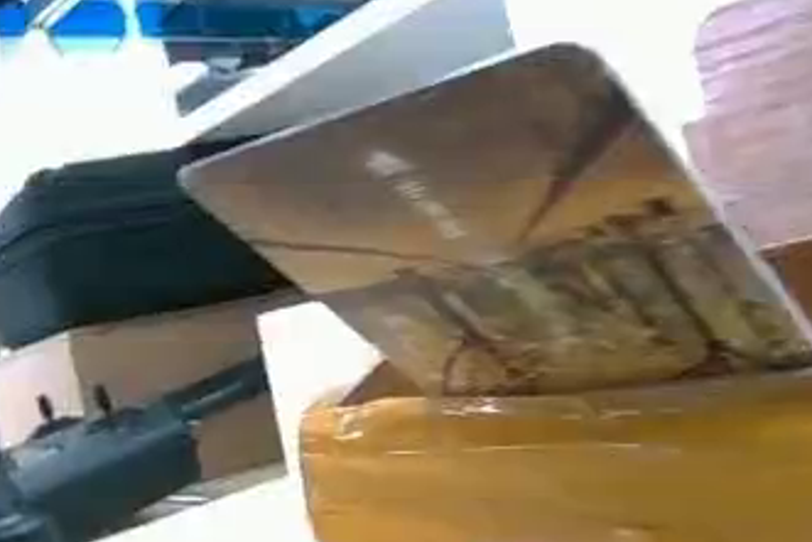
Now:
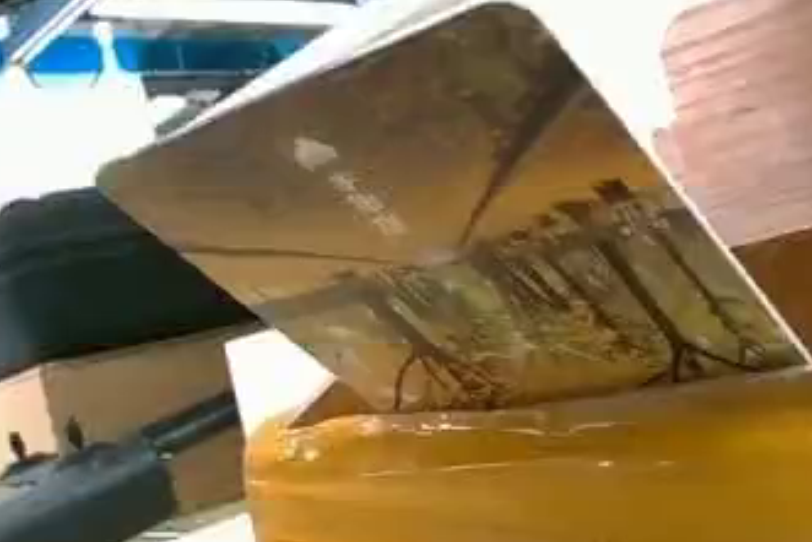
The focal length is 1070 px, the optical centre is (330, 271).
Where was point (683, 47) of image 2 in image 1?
[715, 44]
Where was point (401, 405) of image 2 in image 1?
[448, 389]
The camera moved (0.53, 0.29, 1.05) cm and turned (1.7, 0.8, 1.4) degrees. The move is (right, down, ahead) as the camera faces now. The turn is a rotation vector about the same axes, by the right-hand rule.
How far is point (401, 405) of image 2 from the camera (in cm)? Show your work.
In image 1: (448, 389)
Lens distortion: small
Without the rotation = (448, 389) rotated by (-1.7, -0.8, -1.4) degrees = (437, 418)
Shift in x = 437 - 401 = 36 px
Pixels from centre = 437 - 330 = 107 px
Depth = (focal length * move right - pixels from centre * move ahead) / shift = (1070 * 0.53 - 107 * 1.05) / 36 = (567.1 - 112.35) / 36 = 454.75 / 36 = 12.6 cm
